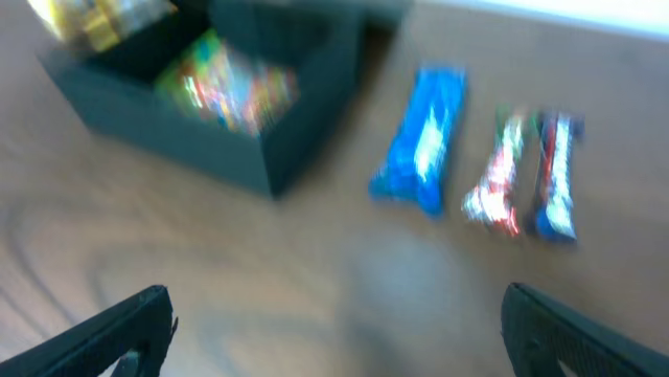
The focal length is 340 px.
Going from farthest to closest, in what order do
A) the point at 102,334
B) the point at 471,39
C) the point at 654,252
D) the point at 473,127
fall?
the point at 471,39 → the point at 473,127 → the point at 654,252 → the point at 102,334

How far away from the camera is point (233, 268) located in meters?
0.234

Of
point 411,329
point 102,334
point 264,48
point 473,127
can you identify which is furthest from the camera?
point 264,48

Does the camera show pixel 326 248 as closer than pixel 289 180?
Yes

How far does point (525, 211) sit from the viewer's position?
0.872 feet

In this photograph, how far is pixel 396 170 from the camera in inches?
9.62

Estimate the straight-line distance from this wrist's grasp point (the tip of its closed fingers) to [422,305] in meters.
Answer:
0.143

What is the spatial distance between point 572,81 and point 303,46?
303 mm

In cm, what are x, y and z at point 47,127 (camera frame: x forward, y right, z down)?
(32.6, -27.6, -5.8)

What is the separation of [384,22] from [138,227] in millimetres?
395

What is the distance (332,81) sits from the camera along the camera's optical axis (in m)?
0.313

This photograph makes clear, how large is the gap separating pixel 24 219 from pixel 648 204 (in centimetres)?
49.2

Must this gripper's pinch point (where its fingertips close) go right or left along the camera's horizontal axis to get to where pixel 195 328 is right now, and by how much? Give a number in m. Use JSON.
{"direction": "left", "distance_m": 0.084}

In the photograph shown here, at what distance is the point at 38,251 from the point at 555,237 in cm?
36.4

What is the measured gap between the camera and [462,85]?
32.5 centimetres

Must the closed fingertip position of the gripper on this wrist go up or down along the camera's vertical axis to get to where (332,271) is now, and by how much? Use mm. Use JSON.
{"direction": "down", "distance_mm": 23}

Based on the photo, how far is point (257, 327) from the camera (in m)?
0.210

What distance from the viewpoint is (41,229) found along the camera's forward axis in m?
0.254

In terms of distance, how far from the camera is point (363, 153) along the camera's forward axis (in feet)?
1.004

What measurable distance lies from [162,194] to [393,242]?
18.8cm

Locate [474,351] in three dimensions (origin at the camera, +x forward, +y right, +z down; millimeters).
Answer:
(200, 85, 98)

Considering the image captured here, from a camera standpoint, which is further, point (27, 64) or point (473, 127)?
point (27, 64)

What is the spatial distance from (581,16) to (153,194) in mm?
597

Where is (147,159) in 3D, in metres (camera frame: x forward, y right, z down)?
(0.299, -0.163, -0.024)

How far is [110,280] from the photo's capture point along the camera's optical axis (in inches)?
9.00

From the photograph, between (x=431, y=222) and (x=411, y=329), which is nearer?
(x=411, y=329)

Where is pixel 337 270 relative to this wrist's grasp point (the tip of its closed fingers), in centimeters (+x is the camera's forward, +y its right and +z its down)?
(13.9, 0.4, 2.3)
